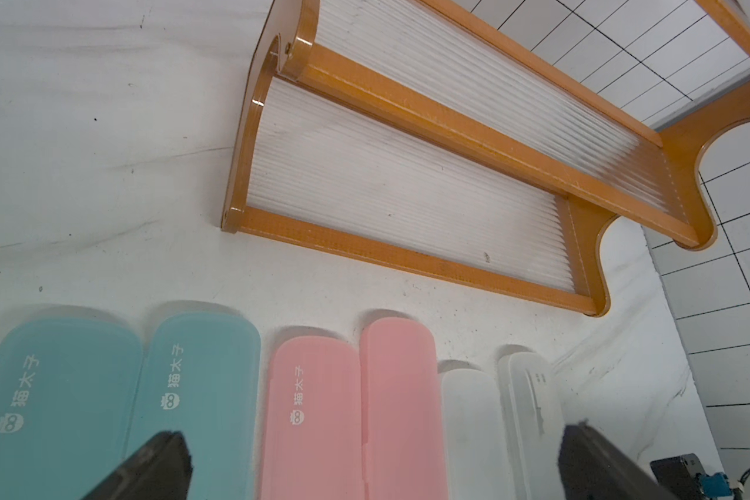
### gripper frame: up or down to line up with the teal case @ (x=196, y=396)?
Down

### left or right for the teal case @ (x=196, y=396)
Left

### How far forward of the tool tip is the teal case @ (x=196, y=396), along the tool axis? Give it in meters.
0.120 m

